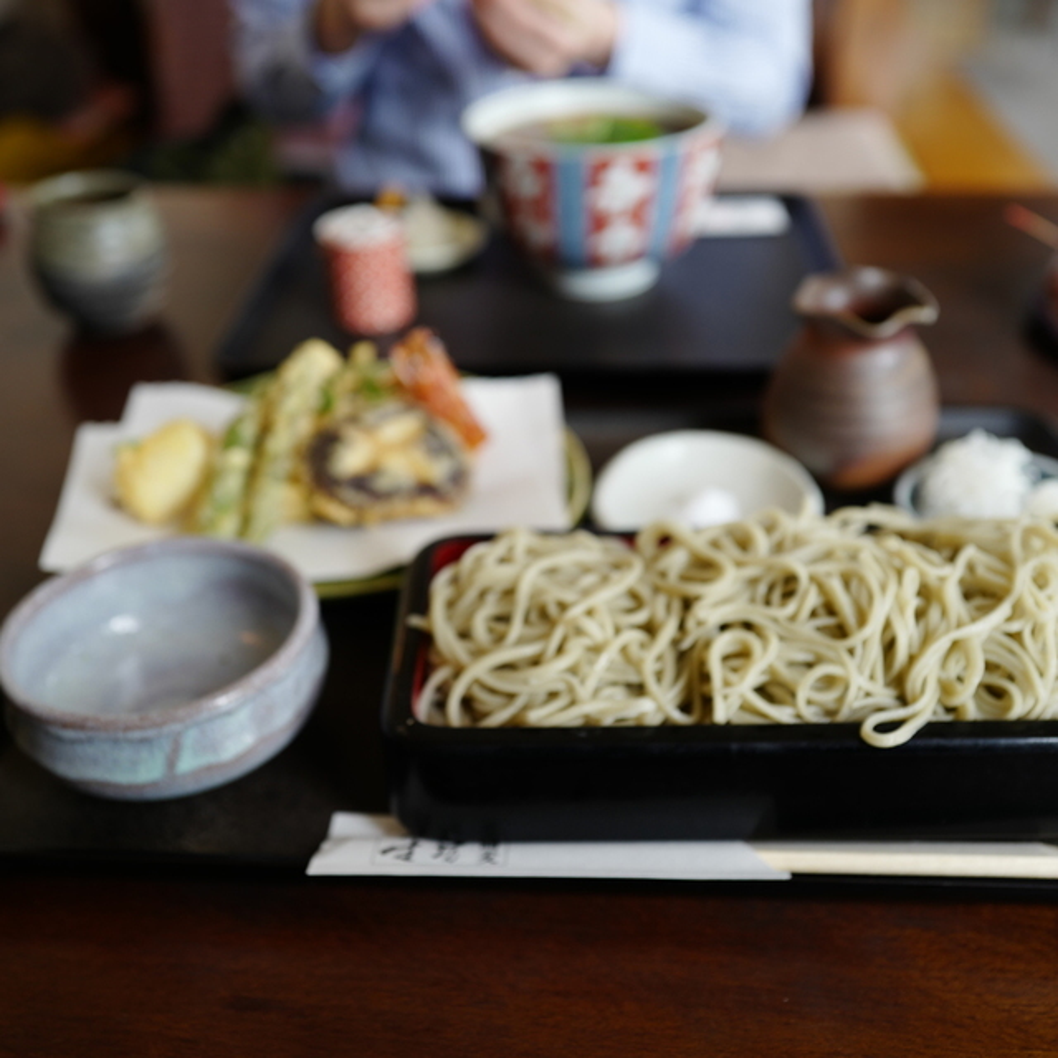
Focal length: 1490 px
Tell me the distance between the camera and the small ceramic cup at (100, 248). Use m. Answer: 0.811 meters
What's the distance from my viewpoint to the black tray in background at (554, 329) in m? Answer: 0.821 meters
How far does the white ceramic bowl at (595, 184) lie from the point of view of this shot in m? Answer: 0.788 meters
